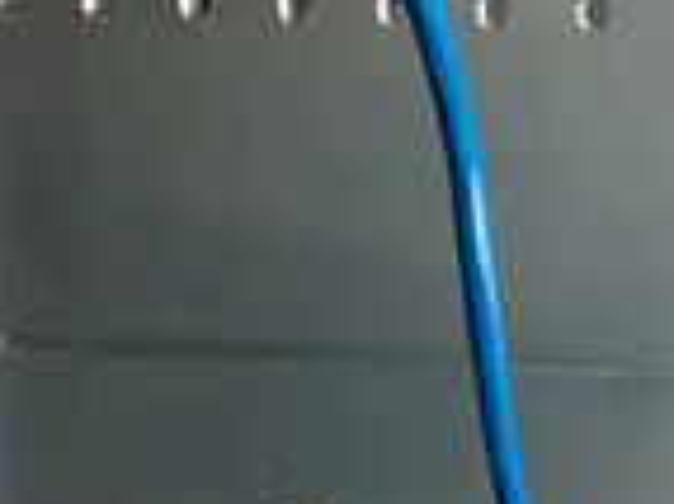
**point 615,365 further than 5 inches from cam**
yep

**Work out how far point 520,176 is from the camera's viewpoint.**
29.1 centimeters

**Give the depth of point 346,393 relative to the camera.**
30.5 centimeters

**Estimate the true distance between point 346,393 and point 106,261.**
5.8 centimeters

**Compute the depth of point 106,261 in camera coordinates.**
31.3 centimeters

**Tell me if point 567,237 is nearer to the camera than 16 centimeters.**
nope

